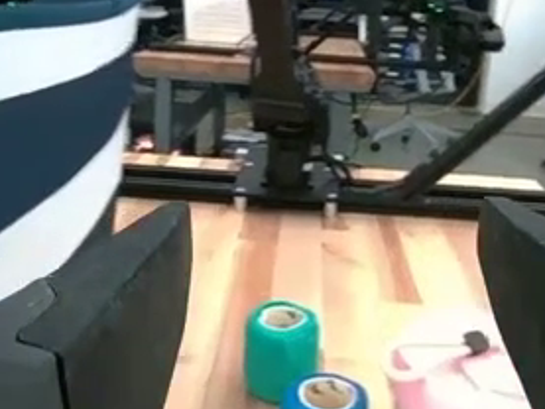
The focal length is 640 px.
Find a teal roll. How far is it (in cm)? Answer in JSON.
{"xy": [284, 343], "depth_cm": 41.1}
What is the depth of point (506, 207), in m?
0.100
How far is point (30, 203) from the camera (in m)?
0.332
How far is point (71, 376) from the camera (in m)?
0.062
